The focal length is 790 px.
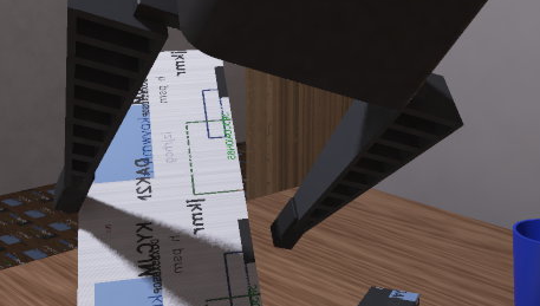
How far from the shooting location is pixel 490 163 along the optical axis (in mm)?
1127

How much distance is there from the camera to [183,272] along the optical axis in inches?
13.21

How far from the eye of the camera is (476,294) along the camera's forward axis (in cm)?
82.1

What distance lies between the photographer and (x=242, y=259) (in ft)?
1.118

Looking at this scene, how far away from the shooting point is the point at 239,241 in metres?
0.347
